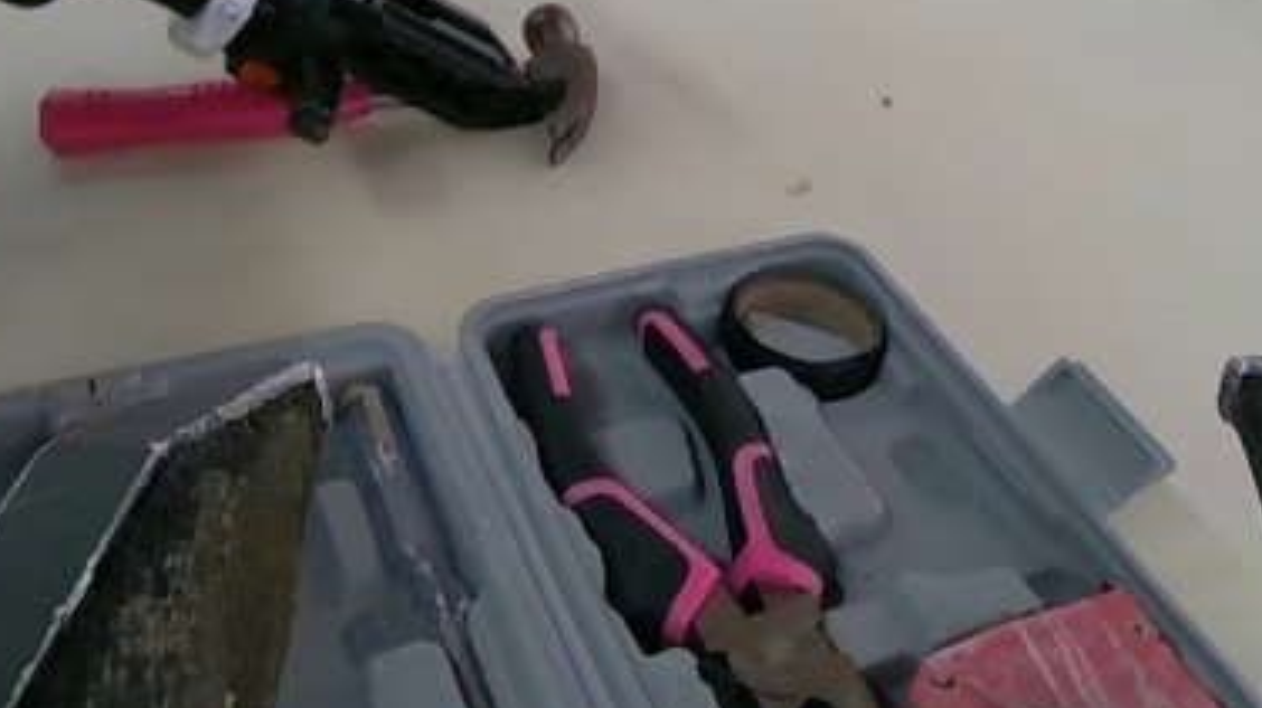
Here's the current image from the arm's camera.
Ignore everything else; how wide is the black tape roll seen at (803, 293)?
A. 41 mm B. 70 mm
A

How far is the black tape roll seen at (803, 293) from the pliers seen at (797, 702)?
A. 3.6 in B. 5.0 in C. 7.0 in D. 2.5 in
B

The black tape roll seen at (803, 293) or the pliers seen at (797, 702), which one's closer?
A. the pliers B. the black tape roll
A

